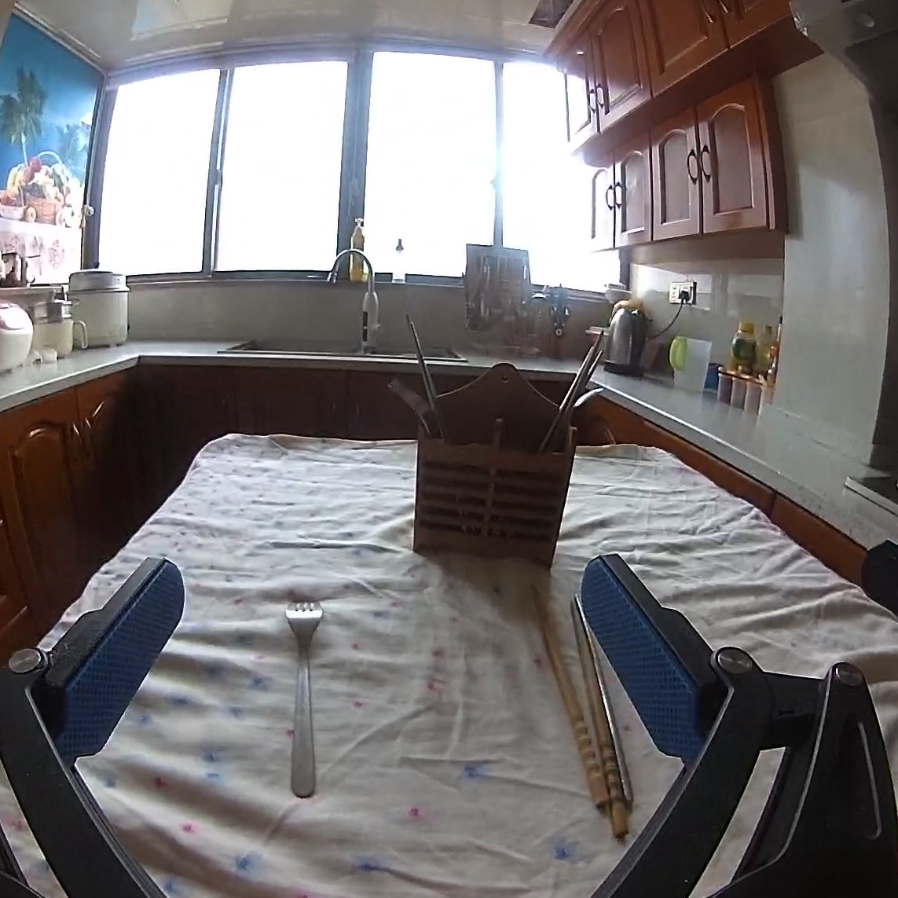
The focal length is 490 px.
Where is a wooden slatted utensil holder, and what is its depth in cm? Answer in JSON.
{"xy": [492, 488], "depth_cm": 44.0}
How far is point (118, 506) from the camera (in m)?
1.382
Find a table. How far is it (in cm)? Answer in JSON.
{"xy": [245, 500], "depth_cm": 56.3}
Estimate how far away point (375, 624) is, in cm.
35.2
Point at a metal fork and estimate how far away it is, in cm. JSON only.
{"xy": [304, 697], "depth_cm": 27.1}
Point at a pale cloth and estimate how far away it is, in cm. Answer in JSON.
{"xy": [418, 830], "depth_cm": 17.6}
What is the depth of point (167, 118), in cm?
193.4
